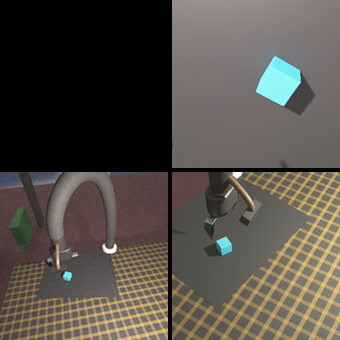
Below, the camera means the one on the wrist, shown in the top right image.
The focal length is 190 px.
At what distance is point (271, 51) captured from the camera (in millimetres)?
199

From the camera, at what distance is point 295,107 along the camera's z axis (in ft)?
0.744

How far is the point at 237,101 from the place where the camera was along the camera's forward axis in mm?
238

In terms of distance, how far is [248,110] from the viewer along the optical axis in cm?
24.1

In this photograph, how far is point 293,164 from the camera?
0.887ft

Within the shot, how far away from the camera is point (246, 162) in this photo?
11.14 inches

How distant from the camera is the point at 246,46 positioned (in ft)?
0.665
